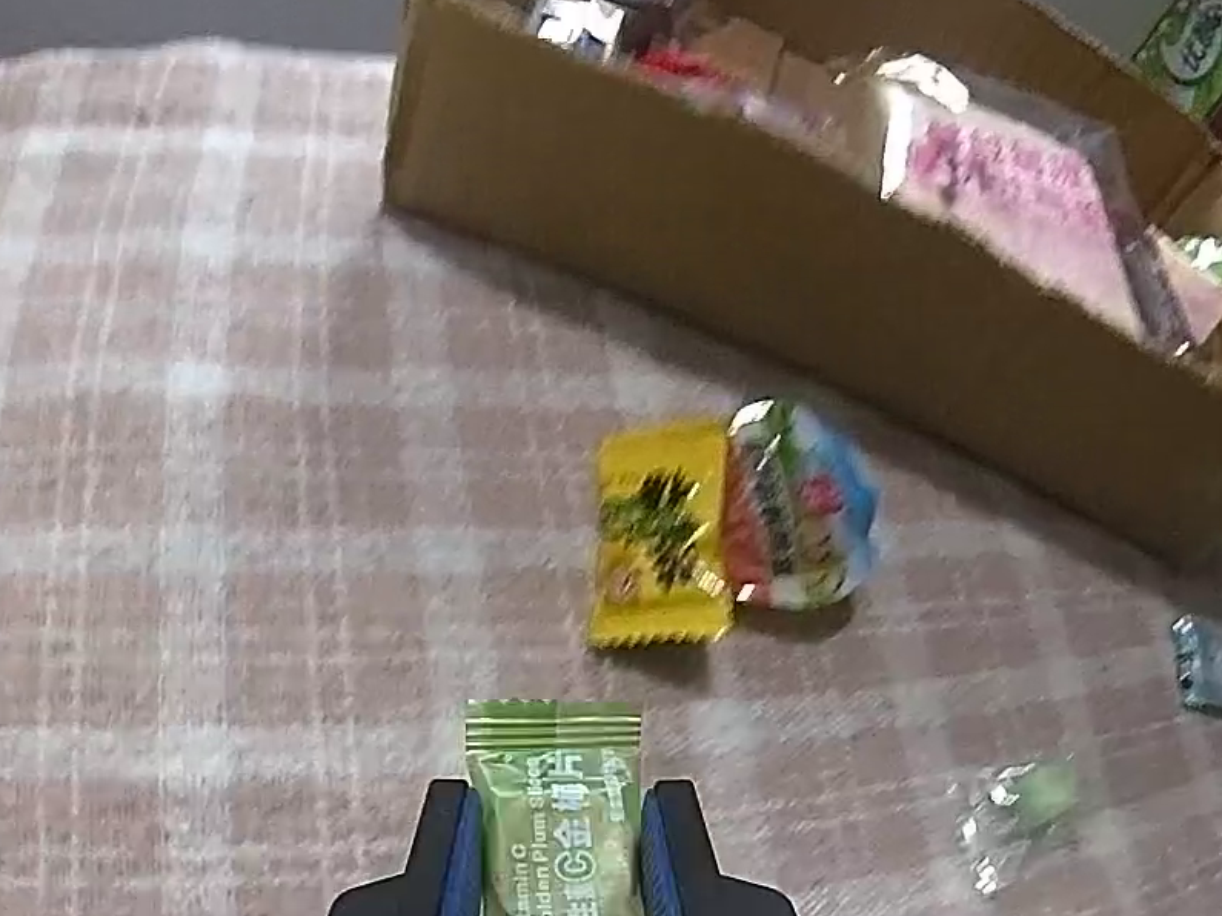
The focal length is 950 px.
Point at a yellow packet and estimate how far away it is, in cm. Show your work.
Position in the image: (660, 477)
Edge pixels: (598, 534), (720, 530)
Size in pixels = √((720 − 598)² + (534 − 530)²) = 122 px
True size ≈ 2.4 cm
Depth = focal length × true size / size in pixels = 950 × 2.4 / 122 = 18.7 cm
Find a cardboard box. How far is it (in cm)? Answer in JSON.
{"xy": [720, 220], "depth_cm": 18.9}
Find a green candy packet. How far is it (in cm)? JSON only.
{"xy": [549, 767], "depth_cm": 12.7}
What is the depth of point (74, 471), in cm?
16.6
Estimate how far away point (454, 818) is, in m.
0.110
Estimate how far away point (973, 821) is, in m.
0.183
